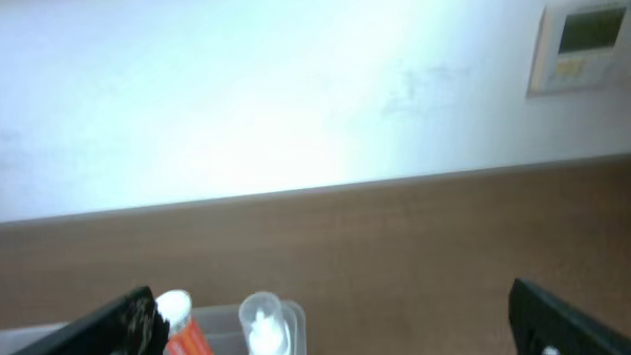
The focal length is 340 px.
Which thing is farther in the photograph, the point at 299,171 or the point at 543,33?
the point at 299,171

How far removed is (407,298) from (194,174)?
0.428 m

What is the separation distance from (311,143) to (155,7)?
305mm

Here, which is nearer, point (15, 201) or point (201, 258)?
point (201, 258)

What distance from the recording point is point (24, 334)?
12.25 inches

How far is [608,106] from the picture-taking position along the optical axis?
0.546 m

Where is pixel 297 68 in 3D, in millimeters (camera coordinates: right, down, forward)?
(-27, -167, 526)

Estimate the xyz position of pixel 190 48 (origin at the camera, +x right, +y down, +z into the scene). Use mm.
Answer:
(-187, -193, 513)

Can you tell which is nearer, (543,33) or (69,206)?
(543,33)

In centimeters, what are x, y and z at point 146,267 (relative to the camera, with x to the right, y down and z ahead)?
(-25.4, 13.5, 51.2)

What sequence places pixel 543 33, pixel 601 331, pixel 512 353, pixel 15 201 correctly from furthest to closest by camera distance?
pixel 15 201
pixel 543 33
pixel 512 353
pixel 601 331

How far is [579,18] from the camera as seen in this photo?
47.0cm

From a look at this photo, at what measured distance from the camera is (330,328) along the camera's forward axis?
38.2 cm

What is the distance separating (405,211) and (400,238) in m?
0.065

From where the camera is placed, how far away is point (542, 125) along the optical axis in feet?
1.859

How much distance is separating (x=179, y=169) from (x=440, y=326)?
494mm

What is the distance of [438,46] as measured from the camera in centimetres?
50.4

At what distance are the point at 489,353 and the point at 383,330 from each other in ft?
0.346

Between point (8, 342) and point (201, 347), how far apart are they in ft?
0.642

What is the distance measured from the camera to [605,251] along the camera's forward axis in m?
0.419

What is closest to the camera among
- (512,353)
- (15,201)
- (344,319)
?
(512,353)

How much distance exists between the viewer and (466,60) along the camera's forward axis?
1.685ft

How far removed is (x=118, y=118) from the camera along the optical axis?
1.877ft
